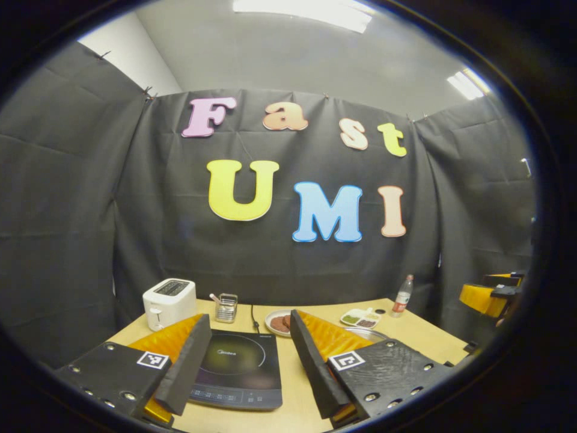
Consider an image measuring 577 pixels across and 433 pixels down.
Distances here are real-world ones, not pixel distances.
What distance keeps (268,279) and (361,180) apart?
80.5 centimetres

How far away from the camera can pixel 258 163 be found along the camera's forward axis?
3.085ft

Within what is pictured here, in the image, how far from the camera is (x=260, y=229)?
3.036 feet

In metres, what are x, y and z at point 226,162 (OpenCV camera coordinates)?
(-0.306, -0.320, 0.910)

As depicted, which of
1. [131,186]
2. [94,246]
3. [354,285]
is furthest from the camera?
[354,285]

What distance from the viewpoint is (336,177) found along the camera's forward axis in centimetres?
102.3

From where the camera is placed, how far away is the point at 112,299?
589mm

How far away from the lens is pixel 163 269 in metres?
0.812

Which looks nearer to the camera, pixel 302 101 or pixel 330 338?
pixel 330 338

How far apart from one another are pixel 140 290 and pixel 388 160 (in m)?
1.768

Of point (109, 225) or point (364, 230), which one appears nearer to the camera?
point (109, 225)

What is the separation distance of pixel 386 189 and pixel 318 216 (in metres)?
0.513

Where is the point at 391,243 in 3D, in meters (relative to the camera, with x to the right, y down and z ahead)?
(0.662, 0.181, 1.083)

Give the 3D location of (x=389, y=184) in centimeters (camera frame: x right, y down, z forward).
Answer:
(66.1, -22.7, 110.1)

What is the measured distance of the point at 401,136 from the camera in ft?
3.836

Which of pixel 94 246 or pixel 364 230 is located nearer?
pixel 94 246

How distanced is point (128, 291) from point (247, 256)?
754 mm

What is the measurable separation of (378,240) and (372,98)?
6.650ft

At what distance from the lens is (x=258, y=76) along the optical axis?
1637mm

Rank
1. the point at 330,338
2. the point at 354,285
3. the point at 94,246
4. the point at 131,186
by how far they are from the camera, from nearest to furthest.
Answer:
the point at 330,338, the point at 94,246, the point at 131,186, the point at 354,285

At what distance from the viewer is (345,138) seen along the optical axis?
3.459 feet

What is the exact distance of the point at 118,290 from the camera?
2.306ft

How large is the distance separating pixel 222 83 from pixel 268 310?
2591 millimetres
